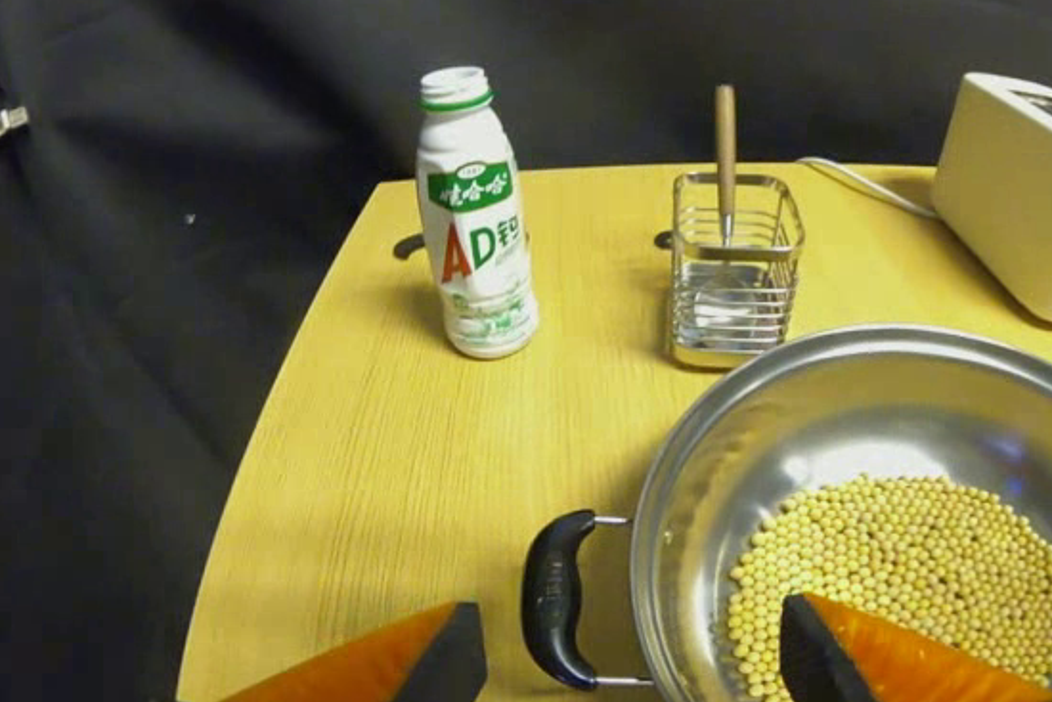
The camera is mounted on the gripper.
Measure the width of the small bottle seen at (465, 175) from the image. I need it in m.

Something like 0.056 m.

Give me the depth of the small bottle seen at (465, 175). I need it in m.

Depth: 0.308 m.

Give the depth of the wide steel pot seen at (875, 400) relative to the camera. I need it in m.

It's about 0.291 m away.

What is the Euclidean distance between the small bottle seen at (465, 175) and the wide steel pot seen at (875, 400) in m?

Estimated: 0.251 m.

